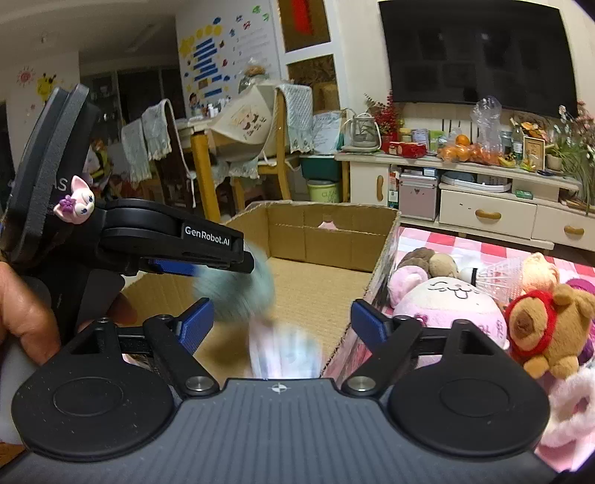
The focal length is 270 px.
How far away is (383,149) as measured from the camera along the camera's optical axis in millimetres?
1364

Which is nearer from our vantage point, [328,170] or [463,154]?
[463,154]

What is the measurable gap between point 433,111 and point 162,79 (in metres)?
3.82

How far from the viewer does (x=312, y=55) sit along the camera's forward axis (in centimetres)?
160.6

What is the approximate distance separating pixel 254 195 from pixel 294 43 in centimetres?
122.8

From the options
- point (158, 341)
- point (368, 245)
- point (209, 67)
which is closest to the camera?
point (158, 341)

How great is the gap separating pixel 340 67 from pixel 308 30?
0.38 meters

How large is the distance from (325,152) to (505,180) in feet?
3.63

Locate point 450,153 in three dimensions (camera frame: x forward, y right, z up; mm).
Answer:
(1059, 768, 372)

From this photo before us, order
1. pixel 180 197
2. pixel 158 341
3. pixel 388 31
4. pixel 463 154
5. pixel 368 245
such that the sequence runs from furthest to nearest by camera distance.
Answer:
pixel 180 197
pixel 388 31
pixel 463 154
pixel 368 245
pixel 158 341

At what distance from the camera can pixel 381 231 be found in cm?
33.0

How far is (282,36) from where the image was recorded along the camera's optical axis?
1.67 meters

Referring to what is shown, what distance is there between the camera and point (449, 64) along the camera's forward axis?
3.461ft

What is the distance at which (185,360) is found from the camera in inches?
2.54

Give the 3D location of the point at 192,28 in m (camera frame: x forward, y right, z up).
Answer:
(2.216, -0.970, 2.196)

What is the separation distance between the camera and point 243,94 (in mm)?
1386

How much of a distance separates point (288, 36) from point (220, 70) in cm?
86.5

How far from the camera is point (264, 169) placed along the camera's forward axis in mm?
1684

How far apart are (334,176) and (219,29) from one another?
186.7 cm

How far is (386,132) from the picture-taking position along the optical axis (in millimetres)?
1422

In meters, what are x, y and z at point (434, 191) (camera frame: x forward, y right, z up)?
(1.176, 0.723, 0.204)

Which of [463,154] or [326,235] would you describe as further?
[463,154]

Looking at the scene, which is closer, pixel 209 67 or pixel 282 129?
pixel 282 129
